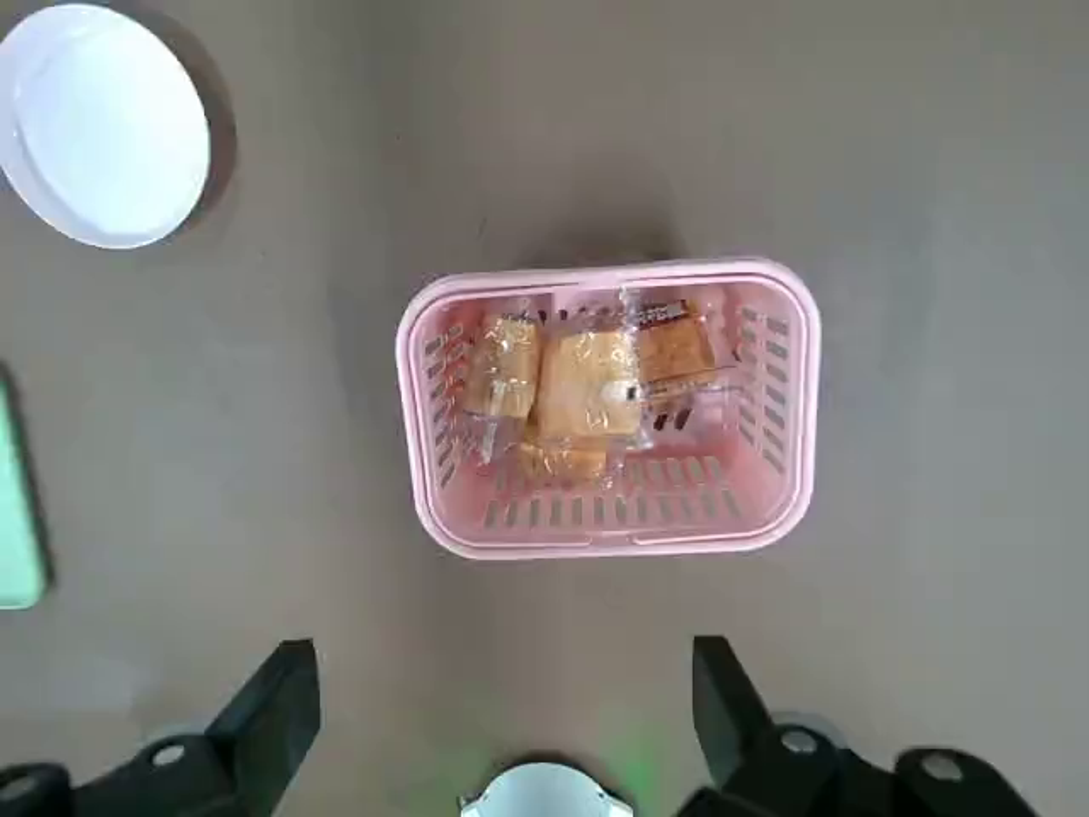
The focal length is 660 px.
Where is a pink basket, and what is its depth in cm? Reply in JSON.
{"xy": [720, 485], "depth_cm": 53.4}
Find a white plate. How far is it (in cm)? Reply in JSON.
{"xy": [104, 126], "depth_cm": 55.0}
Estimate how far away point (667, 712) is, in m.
0.677
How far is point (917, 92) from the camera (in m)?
0.507
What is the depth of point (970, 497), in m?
0.595
